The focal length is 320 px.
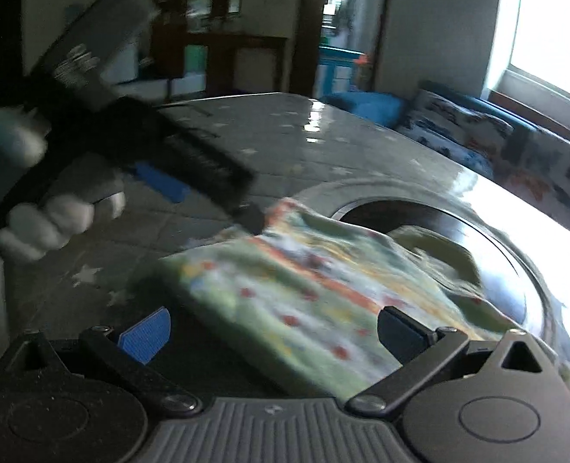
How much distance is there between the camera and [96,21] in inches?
4.60

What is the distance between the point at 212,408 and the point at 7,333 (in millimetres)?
221

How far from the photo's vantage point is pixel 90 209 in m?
0.173

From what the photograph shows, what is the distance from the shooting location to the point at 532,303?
26.0cm

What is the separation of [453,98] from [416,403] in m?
2.057

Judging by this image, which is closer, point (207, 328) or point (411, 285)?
point (207, 328)

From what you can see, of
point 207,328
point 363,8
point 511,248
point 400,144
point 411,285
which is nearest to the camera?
point 207,328

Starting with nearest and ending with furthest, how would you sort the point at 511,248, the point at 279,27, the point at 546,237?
the point at 511,248, the point at 546,237, the point at 279,27

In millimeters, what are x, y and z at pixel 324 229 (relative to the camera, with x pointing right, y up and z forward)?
(36, 2, 288)

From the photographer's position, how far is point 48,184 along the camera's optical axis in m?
0.143

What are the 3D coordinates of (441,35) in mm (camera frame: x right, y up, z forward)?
(1012, 1249, 1615)

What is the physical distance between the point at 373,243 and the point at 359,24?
170.47 inches

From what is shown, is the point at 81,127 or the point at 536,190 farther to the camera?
the point at 536,190

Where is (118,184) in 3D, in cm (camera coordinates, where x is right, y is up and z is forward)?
(-10.3, 2.9, 18.1)

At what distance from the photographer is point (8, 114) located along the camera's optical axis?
115mm

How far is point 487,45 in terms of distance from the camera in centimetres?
144.3

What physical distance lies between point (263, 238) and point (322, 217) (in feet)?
0.217

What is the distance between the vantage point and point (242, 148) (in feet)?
1.492

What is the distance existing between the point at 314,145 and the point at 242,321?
374 mm

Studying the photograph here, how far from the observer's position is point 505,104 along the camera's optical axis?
165.2 cm

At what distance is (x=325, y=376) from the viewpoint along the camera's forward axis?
6.58 inches

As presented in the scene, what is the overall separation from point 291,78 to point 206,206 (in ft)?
8.822

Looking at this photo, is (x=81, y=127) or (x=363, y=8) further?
(x=363, y=8)
